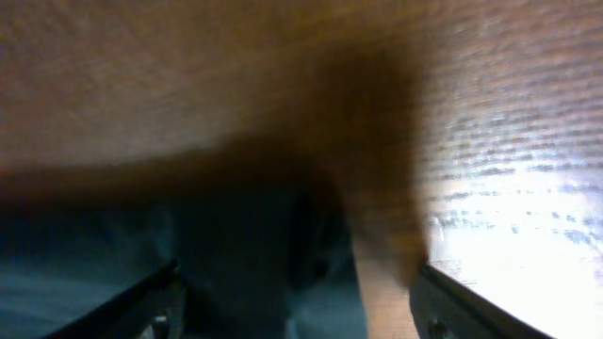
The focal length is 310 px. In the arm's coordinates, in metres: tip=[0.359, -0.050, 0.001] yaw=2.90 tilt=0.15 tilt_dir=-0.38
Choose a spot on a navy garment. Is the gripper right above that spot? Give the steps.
Navy garment: pixel (260, 249)
Spot straight below the gripper: (298, 280)
Offset right in the image ≈ -0.011 m
Offset up in the image ≈ 0.011 m
Image right, in the arm's axes = (cos(yaw), sin(yaw)) = (cos(2.90), sin(2.90)) = (-0.971, 0.239)
Image up, in the arm's axes = (-sin(yaw), cos(yaw)) = (-0.239, -0.971)
Move = offset right × image right + offset up × image up = -0.011 × (-0.971, 0.239) + 0.011 × (-0.239, -0.971) = (0.008, -0.013) m
Target = tip + move = (0.359, -0.050) + (0.008, -0.013) = (0.367, -0.063) m
Length of the move = √(0.008² + (-0.013)²) = 0.015 m
Lined up (within 0.02 m)? 0.015 < 0.02, so yes
